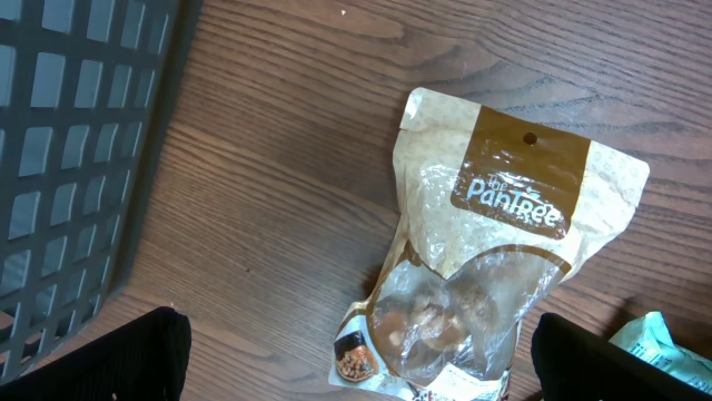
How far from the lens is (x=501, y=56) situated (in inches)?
9.39

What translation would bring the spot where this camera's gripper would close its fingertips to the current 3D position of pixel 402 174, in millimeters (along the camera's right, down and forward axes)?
(29, -51, 138)

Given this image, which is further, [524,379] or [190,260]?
[190,260]

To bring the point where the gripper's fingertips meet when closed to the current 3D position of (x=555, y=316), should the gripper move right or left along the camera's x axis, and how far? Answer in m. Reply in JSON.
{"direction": "right", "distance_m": 0.050}

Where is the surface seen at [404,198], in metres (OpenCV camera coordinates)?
(0.030, -0.002, 0.239)

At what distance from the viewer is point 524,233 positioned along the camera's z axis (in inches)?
8.56

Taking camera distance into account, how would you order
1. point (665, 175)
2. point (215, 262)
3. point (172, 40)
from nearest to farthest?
point (665, 175) < point (172, 40) < point (215, 262)

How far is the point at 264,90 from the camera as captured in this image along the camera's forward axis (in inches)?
10.79

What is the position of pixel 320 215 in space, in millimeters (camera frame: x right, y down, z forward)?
(-29, 11, 284)

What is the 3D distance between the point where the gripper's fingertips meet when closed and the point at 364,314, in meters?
0.175

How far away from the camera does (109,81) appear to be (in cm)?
20.2

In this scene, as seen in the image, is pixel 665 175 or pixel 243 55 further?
pixel 243 55

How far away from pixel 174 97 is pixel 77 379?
0.889ft

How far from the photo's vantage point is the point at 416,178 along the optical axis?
0.227 metres

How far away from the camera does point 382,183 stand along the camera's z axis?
27.0 centimetres

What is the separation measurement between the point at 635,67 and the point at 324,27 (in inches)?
8.09

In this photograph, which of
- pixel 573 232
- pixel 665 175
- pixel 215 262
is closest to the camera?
pixel 573 232

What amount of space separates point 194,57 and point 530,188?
0.260 m

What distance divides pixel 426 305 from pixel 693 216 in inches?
7.18

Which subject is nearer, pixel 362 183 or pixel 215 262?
pixel 362 183

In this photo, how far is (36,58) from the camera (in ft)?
0.507

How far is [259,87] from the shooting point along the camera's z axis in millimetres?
274

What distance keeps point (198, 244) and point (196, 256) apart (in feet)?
0.038

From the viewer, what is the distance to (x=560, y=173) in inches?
8.25

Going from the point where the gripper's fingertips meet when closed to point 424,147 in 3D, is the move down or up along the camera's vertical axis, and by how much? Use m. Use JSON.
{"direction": "up", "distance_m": 0.067}

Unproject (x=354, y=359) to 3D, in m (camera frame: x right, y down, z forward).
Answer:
(-0.003, 0.114, 0.260)

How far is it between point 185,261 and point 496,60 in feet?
0.969
